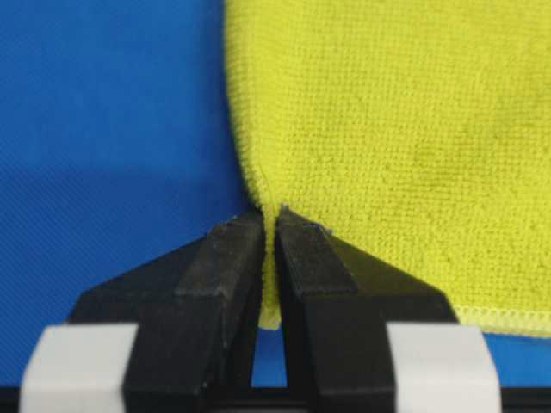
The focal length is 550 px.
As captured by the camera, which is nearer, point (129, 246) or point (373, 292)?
point (373, 292)

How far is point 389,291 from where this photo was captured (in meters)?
0.091

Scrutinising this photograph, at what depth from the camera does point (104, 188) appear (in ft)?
0.480

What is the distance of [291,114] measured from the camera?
0.146m

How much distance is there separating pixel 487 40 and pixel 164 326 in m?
0.123

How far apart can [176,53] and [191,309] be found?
0.081 m

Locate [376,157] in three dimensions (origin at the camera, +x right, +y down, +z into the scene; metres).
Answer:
(0.030, -0.012, 0.146)

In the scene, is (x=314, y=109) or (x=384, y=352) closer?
(x=384, y=352)

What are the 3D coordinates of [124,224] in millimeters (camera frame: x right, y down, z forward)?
(-38, 6, 147)

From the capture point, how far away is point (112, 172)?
0.479 feet

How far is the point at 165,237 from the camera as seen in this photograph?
0.148 metres

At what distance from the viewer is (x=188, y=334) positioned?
0.254ft

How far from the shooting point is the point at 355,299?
8.7 centimetres

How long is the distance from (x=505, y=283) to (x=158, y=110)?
10.3cm

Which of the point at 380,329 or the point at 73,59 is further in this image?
the point at 73,59

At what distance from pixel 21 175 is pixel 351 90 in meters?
0.091

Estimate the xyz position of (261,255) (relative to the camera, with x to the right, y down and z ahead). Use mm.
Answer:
(-1, 13, 132)

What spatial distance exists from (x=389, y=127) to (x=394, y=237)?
0.029m

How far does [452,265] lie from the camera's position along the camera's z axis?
0.475 feet

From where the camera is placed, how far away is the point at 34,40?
138 millimetres

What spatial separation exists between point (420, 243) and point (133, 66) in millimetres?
89
